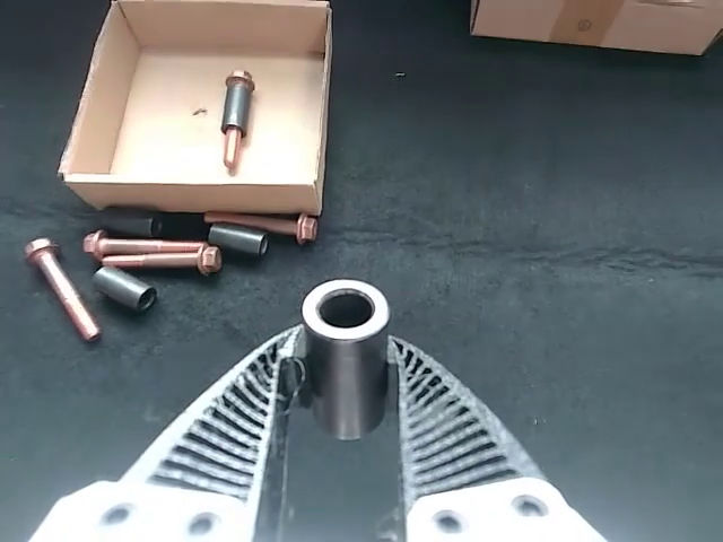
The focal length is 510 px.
Prompt: From where this photo was taken, how far away is the sleeve at (345,383)?
Response: Close to 117 mm.

Prompt: Camera-to-spot at (101,307) range?
Response: Around 332 mm.

Prompt: the depth at the spot at (206,77)?
Response: Depth: 399 mm.

Prompt: How far is the spot at (186,269) from the sleeve at (345,383)?
Response: My estimate is 252 mm.

Prompt: Say the depth of the spot at (661,478).
Response: I'd say 288 mm.

